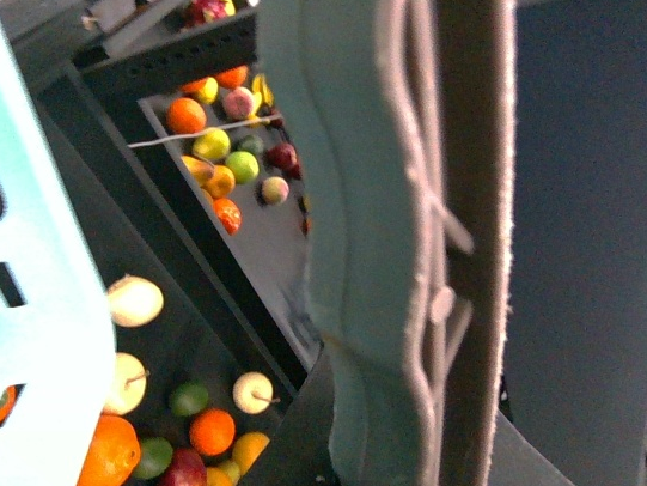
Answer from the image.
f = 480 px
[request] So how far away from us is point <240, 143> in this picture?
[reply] It's 1208 mm away.
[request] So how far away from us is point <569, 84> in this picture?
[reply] It's 206 mm away.
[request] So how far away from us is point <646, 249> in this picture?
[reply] It's 258 mm away.
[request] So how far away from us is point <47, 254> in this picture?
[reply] It's 216 mm away.
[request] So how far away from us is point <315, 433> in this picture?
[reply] It's 70 mm away.
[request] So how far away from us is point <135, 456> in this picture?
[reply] It's 619 mm away.
